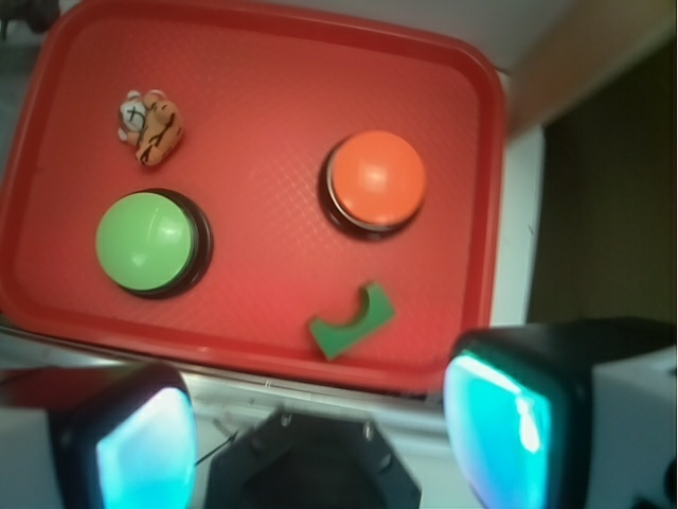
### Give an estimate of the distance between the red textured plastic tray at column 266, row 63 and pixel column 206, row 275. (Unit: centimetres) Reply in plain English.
Around 18.7 cm, point to point.

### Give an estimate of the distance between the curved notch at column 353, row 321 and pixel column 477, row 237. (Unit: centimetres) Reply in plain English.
Around 12.9 cm, point to point.

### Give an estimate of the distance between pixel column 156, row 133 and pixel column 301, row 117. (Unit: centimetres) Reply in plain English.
Around 11.6 cm, point to point.

